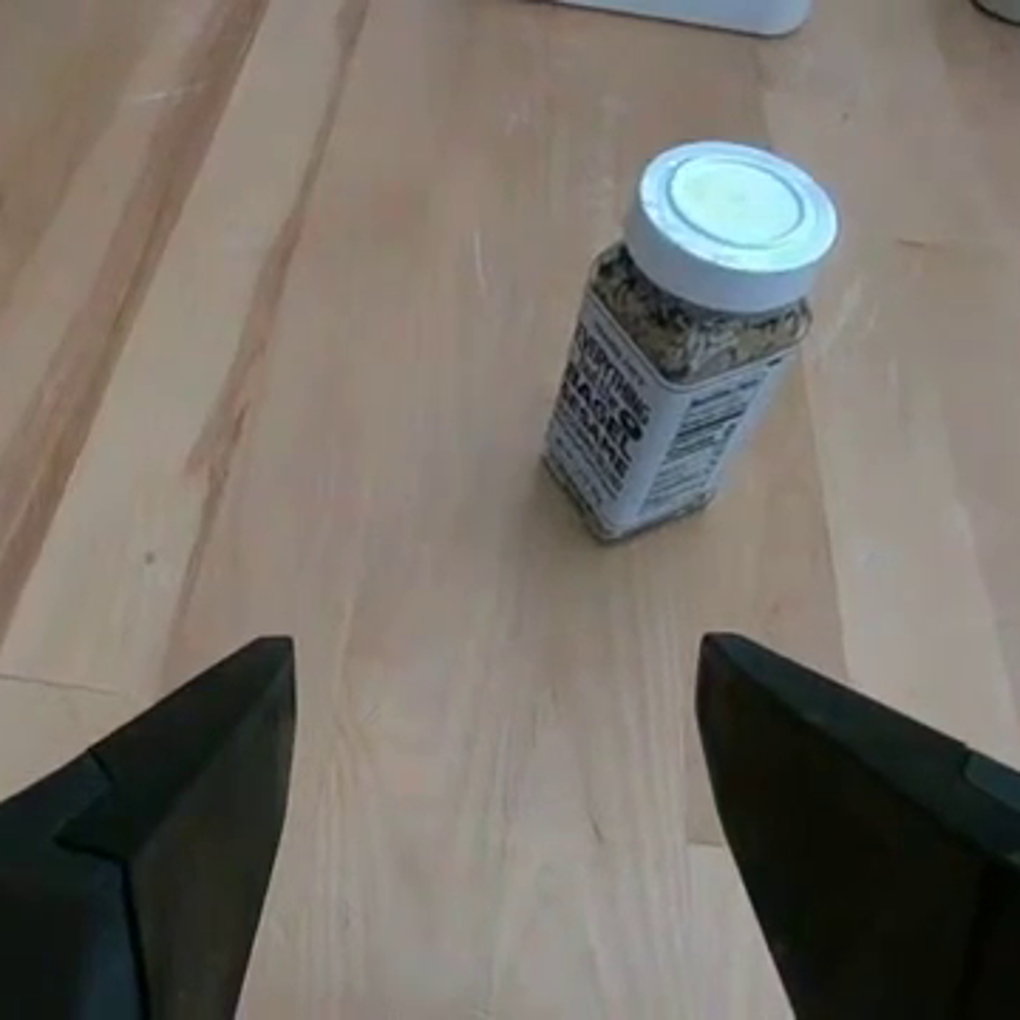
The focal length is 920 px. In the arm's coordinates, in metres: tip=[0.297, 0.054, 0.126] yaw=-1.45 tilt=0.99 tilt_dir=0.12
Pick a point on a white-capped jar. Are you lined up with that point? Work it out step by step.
White-capped jar: pixel (692, 327)
Going straight down, the gripper lands at: (448, 924)
Offset right in the image ~ 0.055 m
Offset up in the image ~ 0.110 m
Image right, in the arm's axes = (cos(yaw), sin(yaw)) = (cos(-1.45), sin(-1.45)) = (0.121, -0.993)
Image up, in the arm's axes = (-sin(yaw), cos(yaw)) = (0.993, 0.121)
Move = offset right * image right + offset up * image up = 0.055 * (0.121, -0.993) + 0.110 * (0.993, 0.121) = (0.116, -0.041) m
New position = tip + move = (0.297, 0.054) + (0.116, -0.041) = (0.413, 0.013) m
Distance to move = sqrt(0.116**2 + (-0.041)**2) = 0.123 m
Lined up (within 0.02 m)? 0.123 >= 0.02, so no
